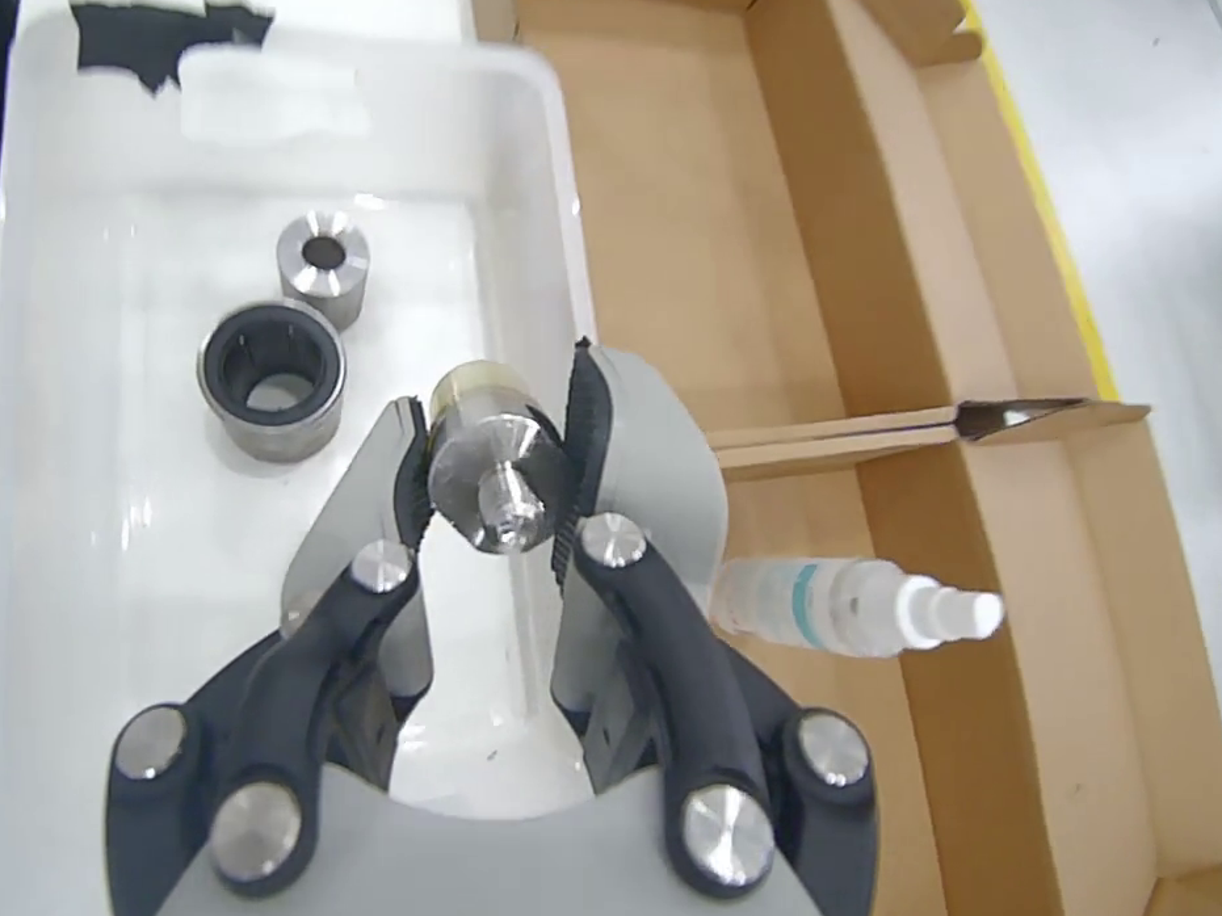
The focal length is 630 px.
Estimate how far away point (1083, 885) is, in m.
0.288
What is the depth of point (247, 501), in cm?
27.8
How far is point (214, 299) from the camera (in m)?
0.294
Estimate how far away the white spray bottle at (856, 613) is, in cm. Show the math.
True span ≈ 3.9 cm
Endpoints: (854, 658), (860, 558)
Span in pixels = √((860 − 854)² + (658 − 558)²) = 100 px
Depth = focal length × true span / span in pixels = 630 × 3.9 / 100 = 24.6 cm
